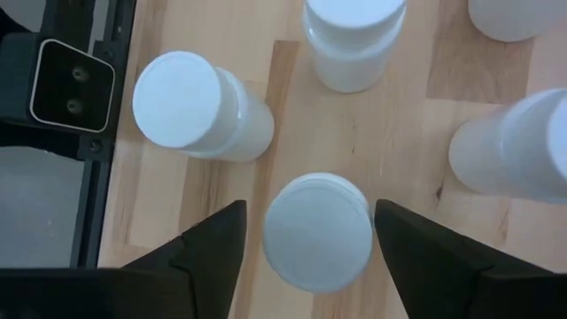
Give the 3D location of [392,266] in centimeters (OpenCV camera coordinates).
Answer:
(3.5, 3.4, 9.2)

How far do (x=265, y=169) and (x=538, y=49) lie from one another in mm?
153

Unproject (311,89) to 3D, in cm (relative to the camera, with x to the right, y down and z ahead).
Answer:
(1.5, -4.0, 16.3)

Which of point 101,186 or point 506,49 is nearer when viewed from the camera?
point 506,49

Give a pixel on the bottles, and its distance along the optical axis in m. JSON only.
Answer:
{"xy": [513, 145], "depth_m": 0.093}

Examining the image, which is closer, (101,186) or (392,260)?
(392,260)

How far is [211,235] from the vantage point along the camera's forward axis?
74 millimetres

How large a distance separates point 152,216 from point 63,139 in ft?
0.27

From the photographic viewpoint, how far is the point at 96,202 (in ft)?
0.61

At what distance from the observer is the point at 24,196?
20.4cm

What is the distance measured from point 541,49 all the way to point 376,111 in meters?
0.08

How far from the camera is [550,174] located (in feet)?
0.27

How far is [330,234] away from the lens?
92mm

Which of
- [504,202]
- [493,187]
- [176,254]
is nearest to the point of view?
[176,254]

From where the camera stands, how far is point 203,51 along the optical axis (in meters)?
0.18

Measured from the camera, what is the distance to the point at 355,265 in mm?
91

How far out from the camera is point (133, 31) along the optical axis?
0.616 feet

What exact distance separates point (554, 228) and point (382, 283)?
0.283 ft
